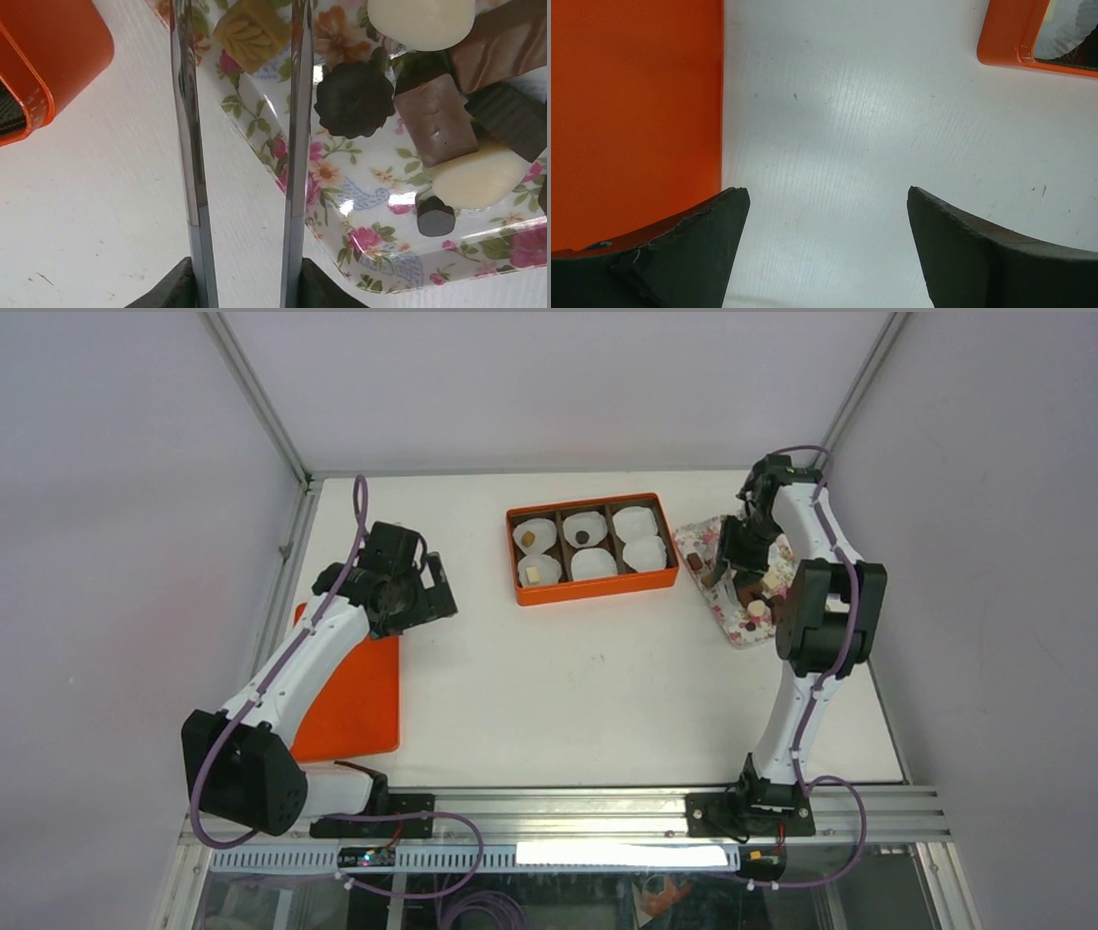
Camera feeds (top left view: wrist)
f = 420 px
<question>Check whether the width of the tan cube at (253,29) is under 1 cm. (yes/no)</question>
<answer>No</answer>
